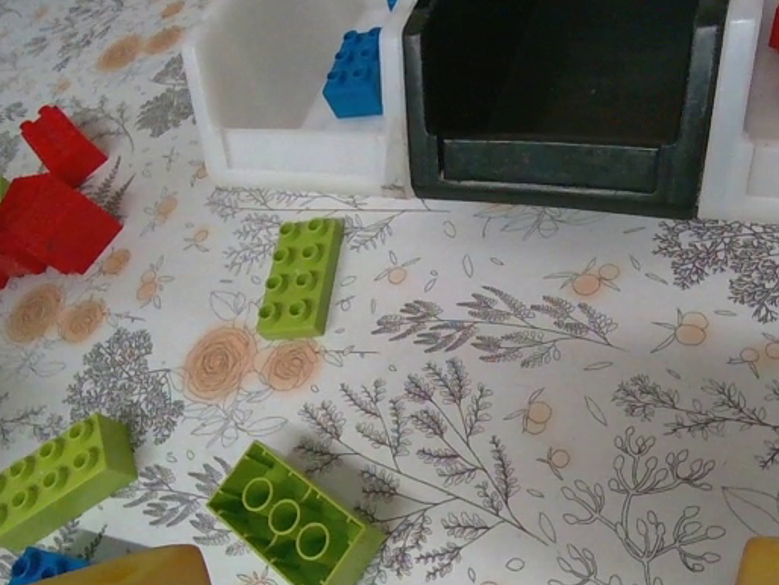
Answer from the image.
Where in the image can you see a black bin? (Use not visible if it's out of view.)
(569,165)
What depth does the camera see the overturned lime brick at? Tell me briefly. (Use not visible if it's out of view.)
Depth: 21.7 cm.
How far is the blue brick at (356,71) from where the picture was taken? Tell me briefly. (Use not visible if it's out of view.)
About 32.1 cm.
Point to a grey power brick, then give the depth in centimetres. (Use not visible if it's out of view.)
not visible
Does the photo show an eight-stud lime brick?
Yes.
